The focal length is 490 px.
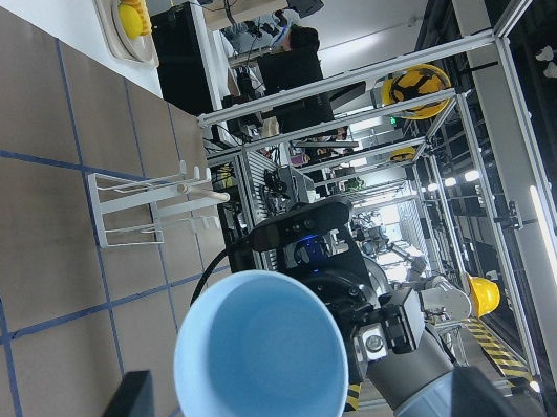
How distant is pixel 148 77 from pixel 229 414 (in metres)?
1.303

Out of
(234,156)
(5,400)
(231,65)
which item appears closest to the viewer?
(5,400)

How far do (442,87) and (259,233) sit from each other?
74.06 inches

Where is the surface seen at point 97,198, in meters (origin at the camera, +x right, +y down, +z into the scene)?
(-0.316, -0.017, 0.837)

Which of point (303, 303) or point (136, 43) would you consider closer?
point (303, 303)

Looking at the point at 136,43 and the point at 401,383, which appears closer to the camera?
the point at 401,383

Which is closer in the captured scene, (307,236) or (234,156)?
(307,236)

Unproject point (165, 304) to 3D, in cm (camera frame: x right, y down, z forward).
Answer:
(-23.8, 20.2, 101.8)

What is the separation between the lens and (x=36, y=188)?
2.279ft

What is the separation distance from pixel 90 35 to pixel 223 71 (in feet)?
4.134

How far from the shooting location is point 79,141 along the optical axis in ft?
2.741

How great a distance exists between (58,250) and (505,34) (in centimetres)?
126.8

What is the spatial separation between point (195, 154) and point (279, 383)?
1253mm

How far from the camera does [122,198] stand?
0.853 meters

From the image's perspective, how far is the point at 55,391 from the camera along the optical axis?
639 millimetres

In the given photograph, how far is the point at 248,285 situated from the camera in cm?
21.7

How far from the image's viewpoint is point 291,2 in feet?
7.165

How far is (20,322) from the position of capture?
0.607 m

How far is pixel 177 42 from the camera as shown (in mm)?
2167

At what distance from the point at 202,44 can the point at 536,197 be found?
4.768ft

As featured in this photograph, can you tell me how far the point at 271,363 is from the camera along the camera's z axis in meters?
0.234

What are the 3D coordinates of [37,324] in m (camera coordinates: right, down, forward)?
(-0.320, 0.154, 0.636)

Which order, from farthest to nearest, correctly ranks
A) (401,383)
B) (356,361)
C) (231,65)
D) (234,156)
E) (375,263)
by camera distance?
1. (231,65)
2. (234,156)
3. (375,263)
4. (401,383)
5. (356,361)
